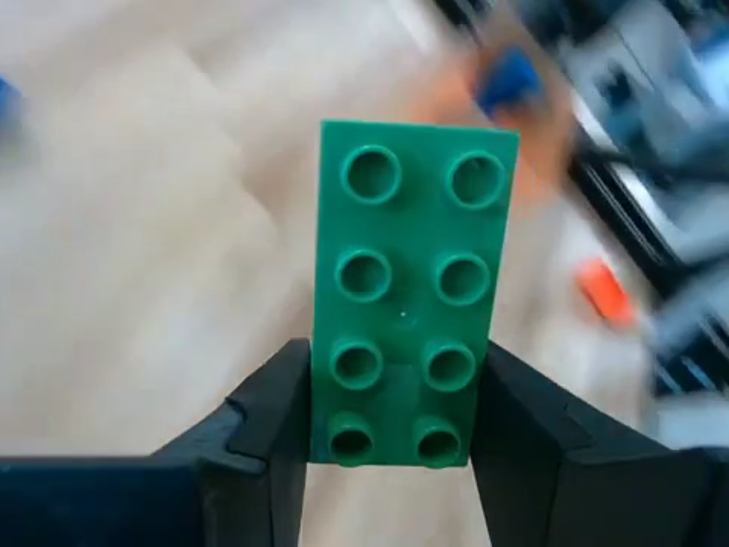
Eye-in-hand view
For this image, determine the depth of the spot at (295, 236).
12.7 inches
Check if the spot at (31, 389) is closer to camera than the spot at (416, 196). Reply YES or NO.
NO
Does the spot at (351, 391) appear deeper in the image than the spot at (386, 116)? Reply YES or NO.
NO
